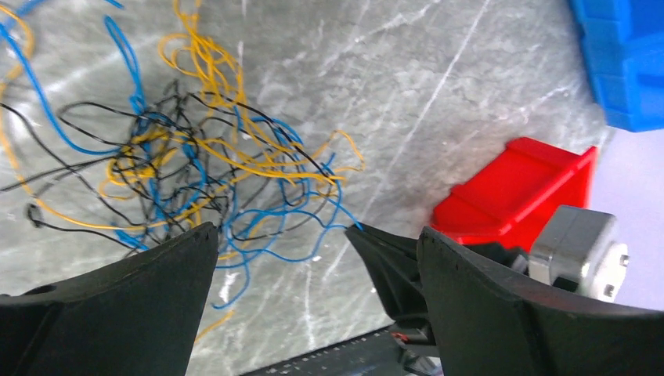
Comparing point (76,56) with point (93,358), the object at greater depth is point (76,56).
When point (309,309) and point (342,135) are compared by camera distance, the farther is point (309,309).
The 3D distance between point (92,146) and point (150,312) comes to 148 mm.
Point (93,358) lies at a distance from point (309,309) of about 298 mm.
Point (188,225) appears at a camera distance of 245 mm.
The scene depth at point (150,312) is 93 mm.
The distance from point (188,225) to point (342,135) is 137 mm.
